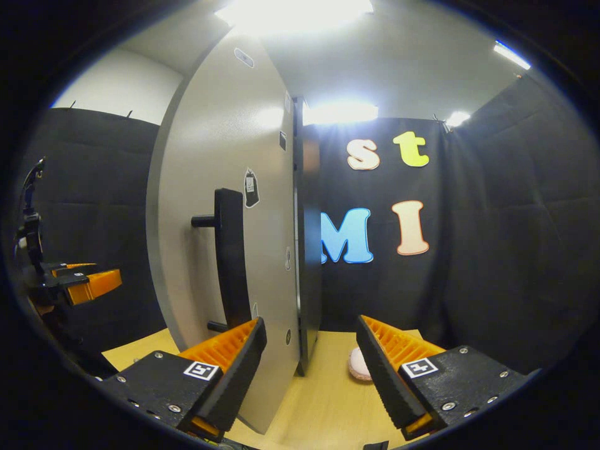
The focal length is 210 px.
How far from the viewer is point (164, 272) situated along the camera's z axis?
0.358 feet

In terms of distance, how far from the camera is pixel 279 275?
0.325m

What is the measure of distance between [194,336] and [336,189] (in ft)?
3.224

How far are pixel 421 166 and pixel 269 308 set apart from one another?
3.578ft

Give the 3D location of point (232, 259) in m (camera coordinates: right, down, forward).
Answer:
(-0.053, 0.031, 0.149)

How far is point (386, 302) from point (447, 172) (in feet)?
2.858

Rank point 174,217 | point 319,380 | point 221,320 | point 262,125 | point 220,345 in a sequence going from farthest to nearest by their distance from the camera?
point 319,380
point 262,125
point 221,320
point 174,217
point 220,345

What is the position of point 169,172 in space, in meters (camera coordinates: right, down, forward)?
(-0.093, -0.043, 0.116)

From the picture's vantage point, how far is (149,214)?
0.355ft

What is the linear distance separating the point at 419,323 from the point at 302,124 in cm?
108.9

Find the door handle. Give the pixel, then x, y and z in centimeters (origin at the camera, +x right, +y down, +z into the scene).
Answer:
(230, 256), at (-5.4, 2.7, 14.7)

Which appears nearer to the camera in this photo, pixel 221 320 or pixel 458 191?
pixel 221 320

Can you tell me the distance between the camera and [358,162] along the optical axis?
40.14 inches

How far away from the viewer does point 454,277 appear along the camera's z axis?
72.3 centimetres

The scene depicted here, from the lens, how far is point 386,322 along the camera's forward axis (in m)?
0.813

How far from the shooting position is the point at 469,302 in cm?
58.8

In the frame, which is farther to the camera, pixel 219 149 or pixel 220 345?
pixel 219 149

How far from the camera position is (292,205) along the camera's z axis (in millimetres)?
407
